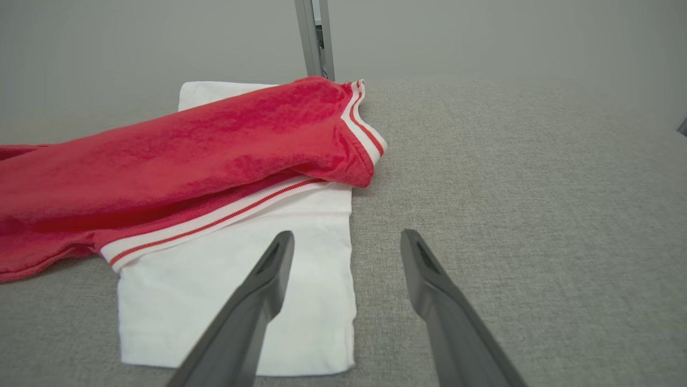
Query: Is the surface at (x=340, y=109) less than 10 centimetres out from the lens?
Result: No.
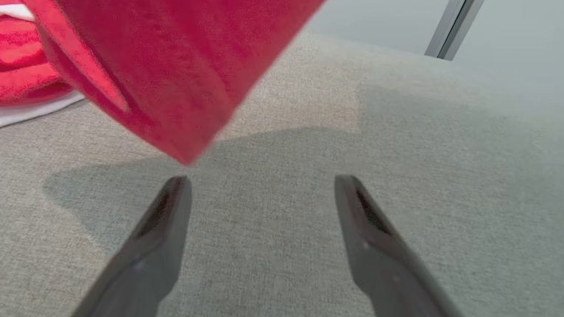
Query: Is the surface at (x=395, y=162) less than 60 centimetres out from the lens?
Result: Yes.
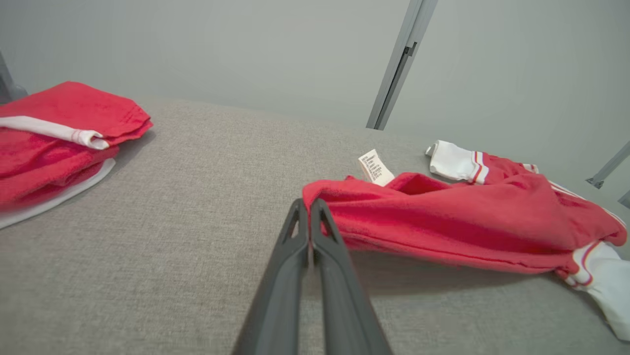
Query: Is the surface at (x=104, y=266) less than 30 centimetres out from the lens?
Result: Yes.
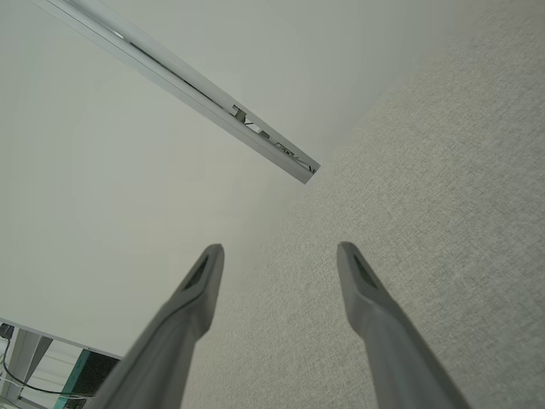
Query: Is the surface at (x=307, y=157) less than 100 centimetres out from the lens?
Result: Yes.
